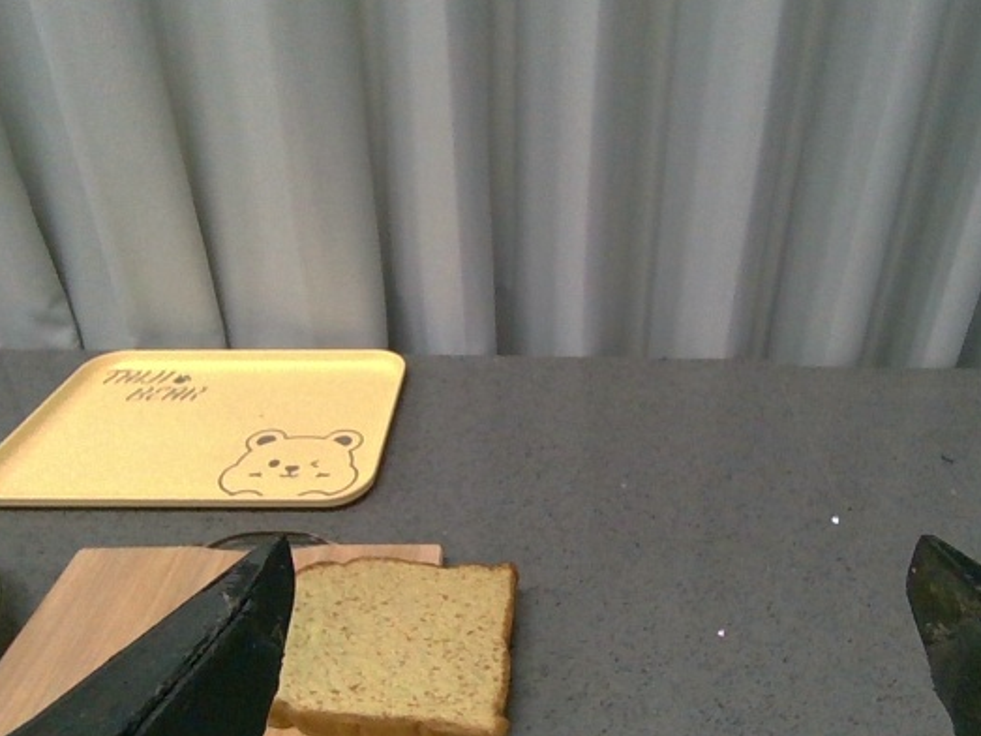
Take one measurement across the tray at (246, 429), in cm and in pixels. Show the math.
Physical span: about 31.1 cm
Edges: (15, 429), (387, 429)
Span in the image = 387 - 15 = 372 px
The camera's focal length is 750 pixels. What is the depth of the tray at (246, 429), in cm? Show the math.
Depth = focal length * physical span / span in the image = 750 * 31.1 / 372 = 62.7 cm
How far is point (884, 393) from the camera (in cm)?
68.9
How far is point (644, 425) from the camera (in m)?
0.64
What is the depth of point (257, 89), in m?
0.62
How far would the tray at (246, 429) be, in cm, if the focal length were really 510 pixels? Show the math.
Depth = focal length * physical span / span in the image = 510 * 31.1 / 372 = 42.6 cm
